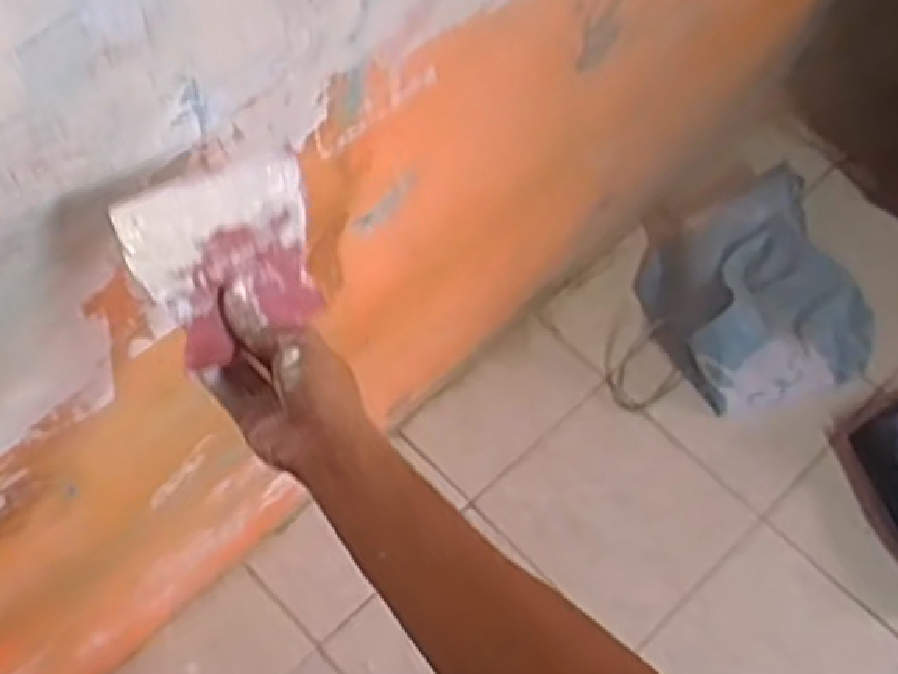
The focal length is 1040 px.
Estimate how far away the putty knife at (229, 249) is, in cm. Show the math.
Edge pixels: (123, 262), (306, 201)
Real span across the line of sight ≈ 11.2 cm
Span in pixels = √((306 − 123)² + (262 − 201)²) = 193 px
Depth = focal length × real span ÷ span in pixels = 1040 × 11.2 ÷ 193 = 60.4 cm
